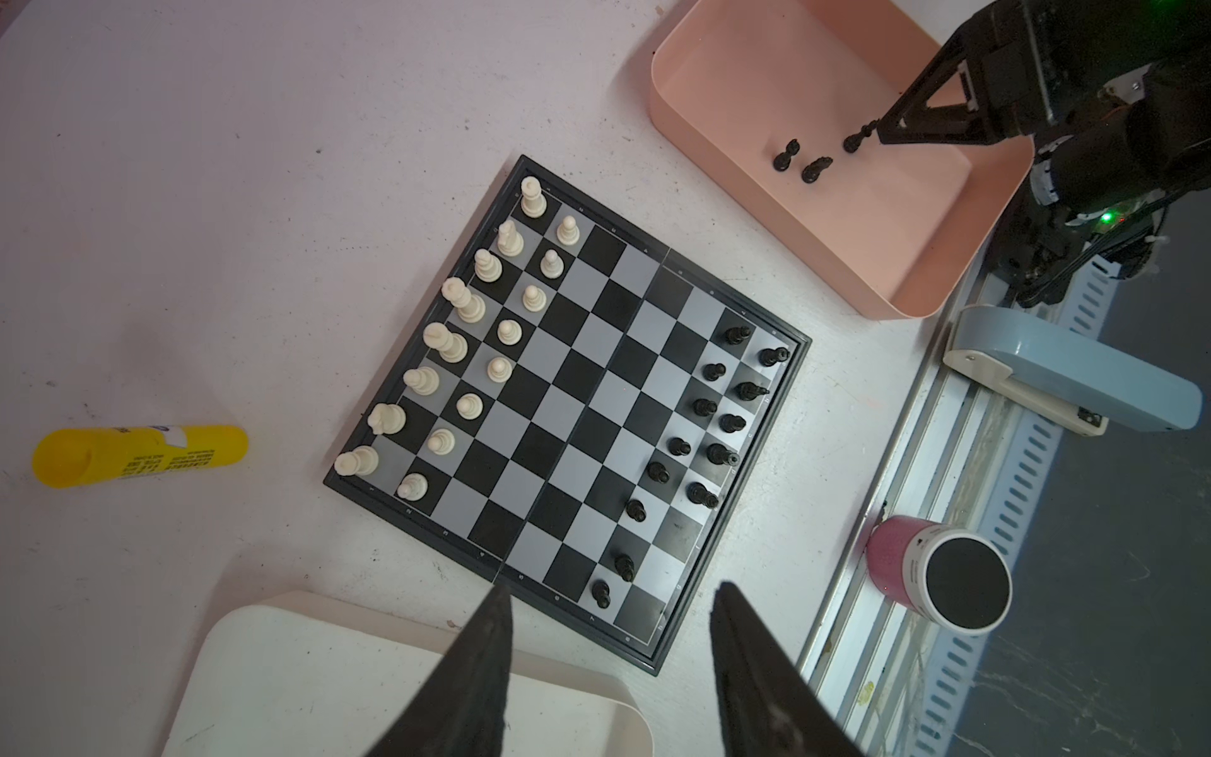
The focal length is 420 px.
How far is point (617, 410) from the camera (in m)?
0.296
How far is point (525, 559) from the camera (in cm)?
28.1
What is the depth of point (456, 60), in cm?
32.9
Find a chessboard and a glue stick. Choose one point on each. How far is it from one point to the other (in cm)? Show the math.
Chessboard: at (591, 365), depth ≈ 29.7 cm
Glue stick: at (141, 454), depth ≈ 21.4 cm
Difference in the image plane ≈ 22.9 cm
Depth difference = 29.7 - 21.4 = 8.3 cm
Straight-line distance = √(difference in the image plane² + depth difference²) = √(22.9² + 8.3²) = 24.4 cm
